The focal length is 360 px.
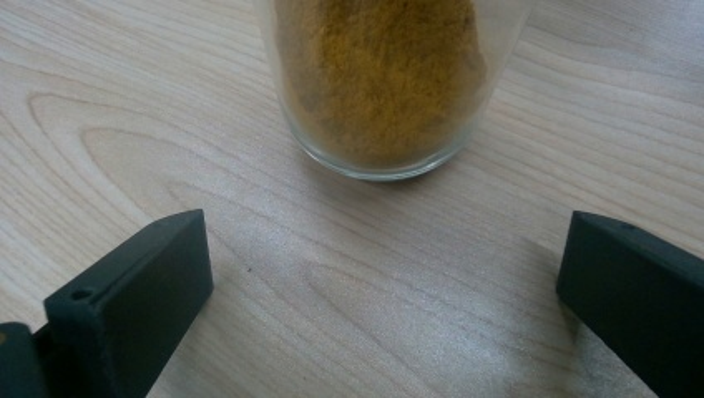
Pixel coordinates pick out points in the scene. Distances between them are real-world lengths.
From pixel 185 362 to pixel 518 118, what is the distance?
0.120 metres

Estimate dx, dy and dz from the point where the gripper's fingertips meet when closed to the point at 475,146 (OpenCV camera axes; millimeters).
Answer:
(30, -25, 1)

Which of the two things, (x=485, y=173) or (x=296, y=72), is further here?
(x=485, y=173)

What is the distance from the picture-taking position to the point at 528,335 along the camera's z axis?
3.48 inches

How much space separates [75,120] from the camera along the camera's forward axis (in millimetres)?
119

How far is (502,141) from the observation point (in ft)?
0.374

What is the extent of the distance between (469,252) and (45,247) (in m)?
0.117

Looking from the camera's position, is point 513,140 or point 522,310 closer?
point 522,310

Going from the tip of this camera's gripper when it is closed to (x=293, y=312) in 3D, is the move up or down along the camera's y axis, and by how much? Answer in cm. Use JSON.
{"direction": "down", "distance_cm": 2.0}

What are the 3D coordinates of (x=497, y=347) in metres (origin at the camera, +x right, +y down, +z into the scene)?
(0.036, 0.036, 0.087)

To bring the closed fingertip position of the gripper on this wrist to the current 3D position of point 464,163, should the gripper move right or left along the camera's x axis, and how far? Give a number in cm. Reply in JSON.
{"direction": "right", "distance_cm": 2.6}

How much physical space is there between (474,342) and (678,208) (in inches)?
2.92

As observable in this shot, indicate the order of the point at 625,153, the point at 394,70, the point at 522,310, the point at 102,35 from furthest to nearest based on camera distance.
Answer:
the point at 102,35, the point at 625,153, the point at 522,310, the point at 394,70

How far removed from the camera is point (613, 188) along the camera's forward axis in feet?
0.349

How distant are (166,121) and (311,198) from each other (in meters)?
0.057

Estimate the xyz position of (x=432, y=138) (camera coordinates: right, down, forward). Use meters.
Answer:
(0.020, -0.015, 0.089)

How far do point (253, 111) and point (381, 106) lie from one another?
0.058m

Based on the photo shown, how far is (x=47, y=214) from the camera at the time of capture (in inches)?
4.09

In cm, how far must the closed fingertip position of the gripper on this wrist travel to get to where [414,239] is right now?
1.6

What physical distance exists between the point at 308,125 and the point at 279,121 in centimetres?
3.0

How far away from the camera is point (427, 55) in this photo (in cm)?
6.8

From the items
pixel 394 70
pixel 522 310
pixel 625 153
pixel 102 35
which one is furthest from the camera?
pixel 102 35

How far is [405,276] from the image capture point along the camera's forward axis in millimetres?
95

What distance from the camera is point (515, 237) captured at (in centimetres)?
10.0

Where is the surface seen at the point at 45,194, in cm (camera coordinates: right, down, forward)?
(-9.1, -0.2, 10.7)

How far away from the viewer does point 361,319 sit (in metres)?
0.090
